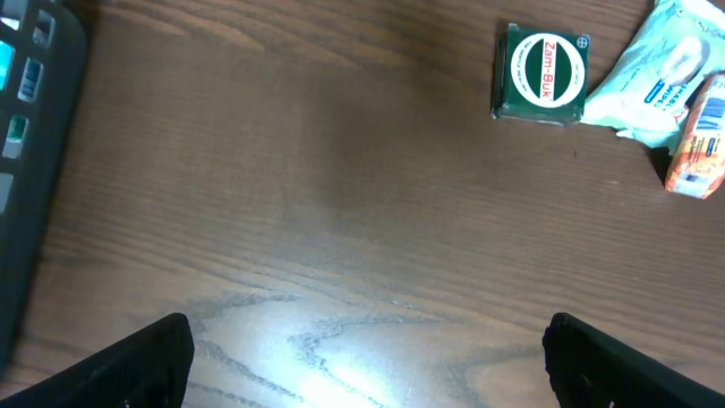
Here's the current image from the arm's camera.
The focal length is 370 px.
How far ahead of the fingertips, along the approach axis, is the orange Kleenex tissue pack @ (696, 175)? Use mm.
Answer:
~171 mm.
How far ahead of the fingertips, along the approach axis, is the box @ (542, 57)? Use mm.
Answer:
~211 mm.
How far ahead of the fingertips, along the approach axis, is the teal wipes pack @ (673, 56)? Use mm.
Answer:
~212 mm.
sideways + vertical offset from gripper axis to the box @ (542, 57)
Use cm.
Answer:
12.7 cm right and 5.2 cm up.
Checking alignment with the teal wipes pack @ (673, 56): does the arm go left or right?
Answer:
Right.
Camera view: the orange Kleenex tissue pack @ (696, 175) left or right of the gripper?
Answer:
Right.
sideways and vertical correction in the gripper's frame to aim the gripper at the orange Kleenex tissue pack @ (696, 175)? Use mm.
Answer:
235 mm right and 23 mm down.
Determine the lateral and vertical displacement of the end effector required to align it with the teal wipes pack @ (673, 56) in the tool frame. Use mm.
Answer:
222 mm right and 53 mm up.
